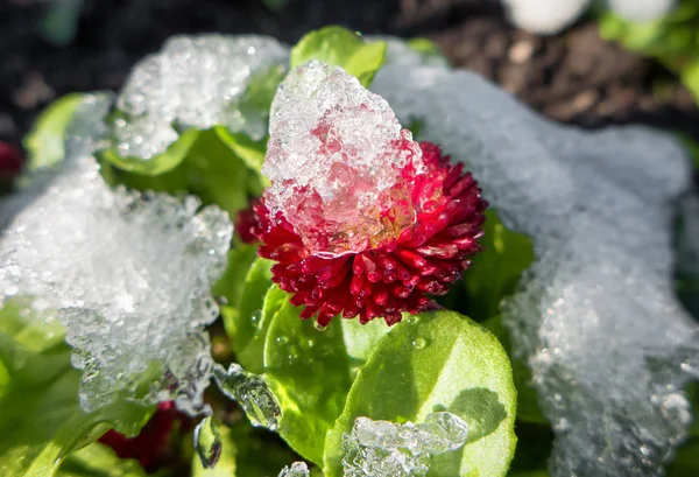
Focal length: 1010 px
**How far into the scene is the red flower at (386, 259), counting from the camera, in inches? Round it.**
5 inches

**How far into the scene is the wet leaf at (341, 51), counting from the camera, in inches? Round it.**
7 inches

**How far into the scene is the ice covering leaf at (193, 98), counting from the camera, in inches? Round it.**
7 inches

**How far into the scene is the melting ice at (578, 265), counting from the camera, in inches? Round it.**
7 inches

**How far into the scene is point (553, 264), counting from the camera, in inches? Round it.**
7 inches

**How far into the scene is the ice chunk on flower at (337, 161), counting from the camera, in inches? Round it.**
5 inches

